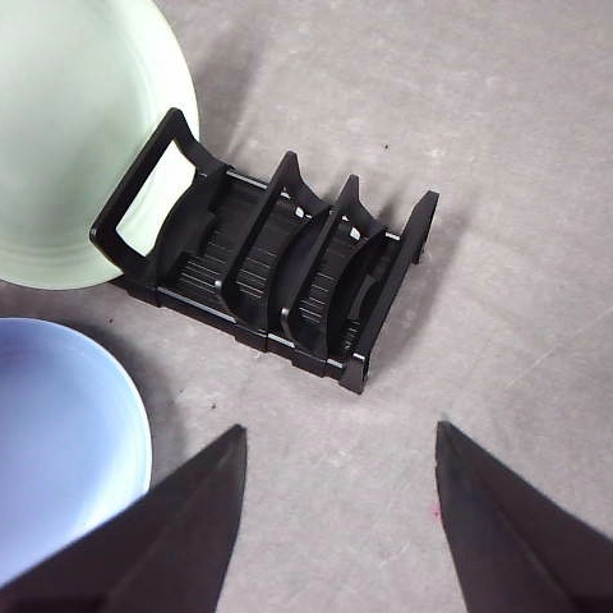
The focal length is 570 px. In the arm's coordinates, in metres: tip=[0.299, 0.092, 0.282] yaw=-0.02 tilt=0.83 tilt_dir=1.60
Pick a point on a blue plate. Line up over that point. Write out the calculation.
Blue plate: pixel (36, 424)
Spot straight below the gripper: (359, 536)
Error right in the image: about -0.208 m
Error up in the image: about 0.067 m
Image right, in the arm's axes = (cos(yaw), sin(yaw)) = (cos(-0.02), sin(-0.02)) = (1.000, -0.020)
Image up, in the arm's axes = (-sin(yaw), cos(yaw)) = (0.020, 1.000)
Move = error right * image right + error up * image up = -0.208 * (1.000, -0.020) + 0.067 * (0.020, 1.000) = (-0.207, 0.071) m
New position = tip + move = (0.299, 0.092) + (-0.207, 0.071) = (0.092, 0.163) m
Length of the move = sqrt((-0.207)^2 + 0.071^2) = 0.219 m
Lined up already (within 0.02 m)? 0.219 >= 0.02, so no
